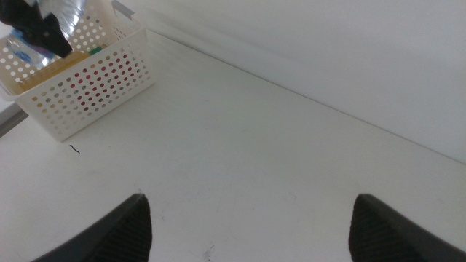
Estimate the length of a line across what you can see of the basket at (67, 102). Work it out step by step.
Physical span ≈ 24.9 cm
Edge pixels: (16, 102), (145, 31)
Span in pixels = √((145 − 16)² + (102 − 31)²) = 147 px
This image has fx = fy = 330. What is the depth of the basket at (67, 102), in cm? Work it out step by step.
Distance = focal length × physical span ÷ span in pixels = 330 × 24.9 ÷ 147 = 55.9 cm
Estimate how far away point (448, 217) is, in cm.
51.9
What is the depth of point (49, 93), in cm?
54.7
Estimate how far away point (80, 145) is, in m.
0.635
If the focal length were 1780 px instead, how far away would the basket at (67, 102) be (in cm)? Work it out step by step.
Distance = focal length × physical span ÷ span in pixels = 1780 × 24.9 ÷ 147 = 301.5 cm
